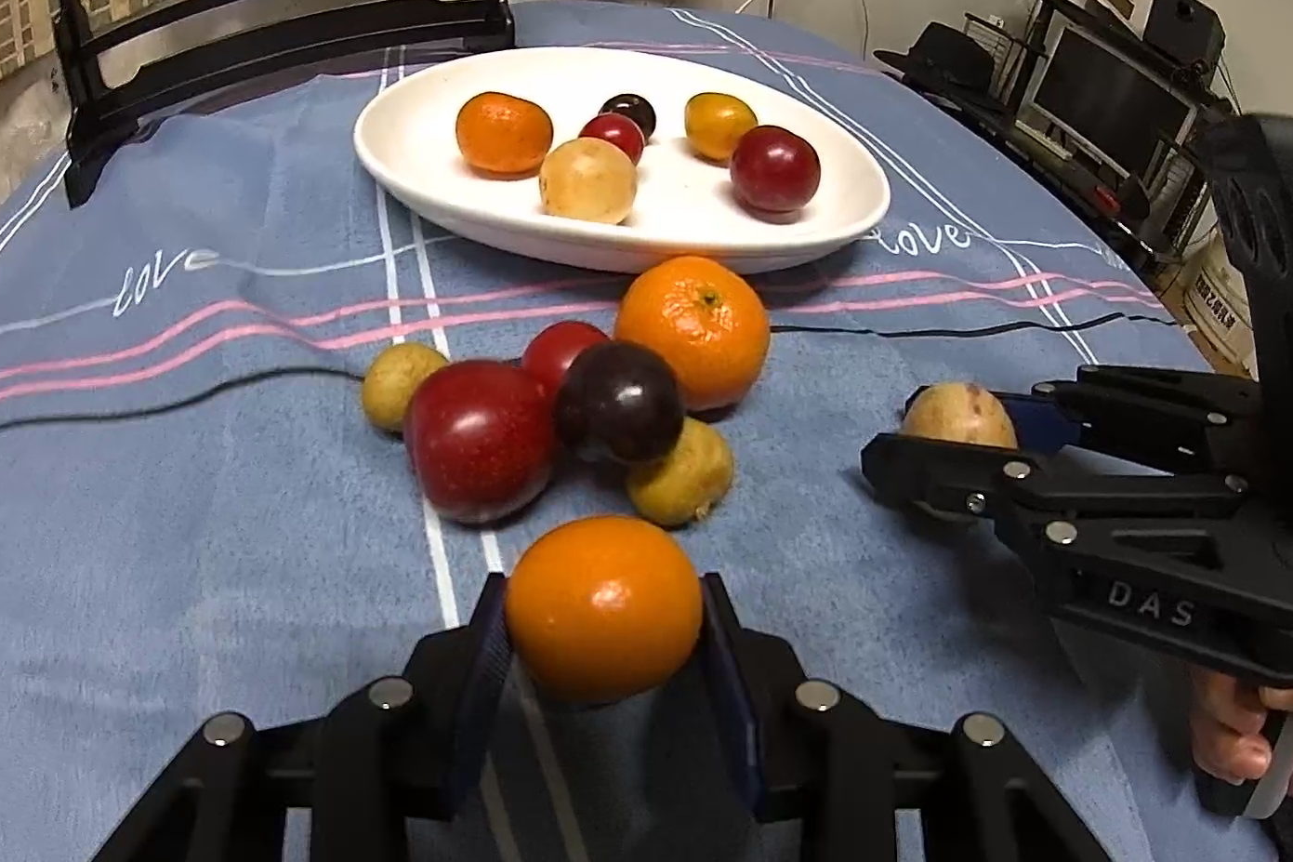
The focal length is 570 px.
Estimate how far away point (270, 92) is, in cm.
33.0
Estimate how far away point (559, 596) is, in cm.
9.8
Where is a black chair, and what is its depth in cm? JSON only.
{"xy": [278, 38], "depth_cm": 29.6}
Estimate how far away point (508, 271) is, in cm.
20.2
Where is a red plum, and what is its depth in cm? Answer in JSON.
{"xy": [479, 437], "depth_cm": 12.1}
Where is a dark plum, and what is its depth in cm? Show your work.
Pixel: (618, 414)
Edges: (558, 390), (685, 417)
Apparent span = √((685 − 558)² + (417 − 390)²) = 130 px
True span ≈ 2.8 cm
Depth = focal length × true span / apparent span = 570 × 2.8 / 130 = 12.3 cm
